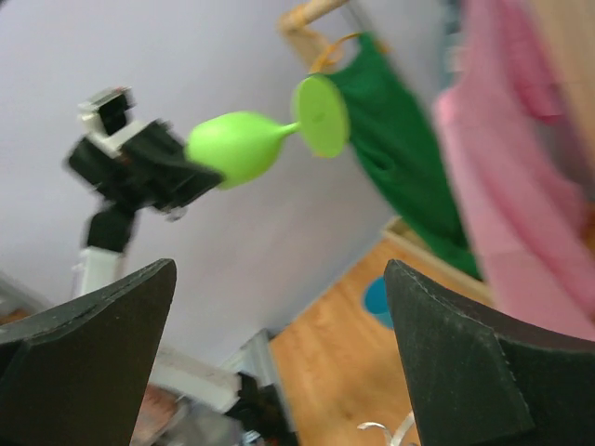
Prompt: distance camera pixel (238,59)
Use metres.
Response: 0.801 m

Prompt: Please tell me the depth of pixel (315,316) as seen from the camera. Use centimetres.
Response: 93.9 cm

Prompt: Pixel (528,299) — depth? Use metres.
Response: 0.358 m

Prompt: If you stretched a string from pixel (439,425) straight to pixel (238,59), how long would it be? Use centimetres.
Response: 83.3 cm

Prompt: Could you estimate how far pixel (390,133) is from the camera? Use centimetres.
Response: 59.4 cm

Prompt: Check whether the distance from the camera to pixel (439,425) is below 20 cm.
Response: yes

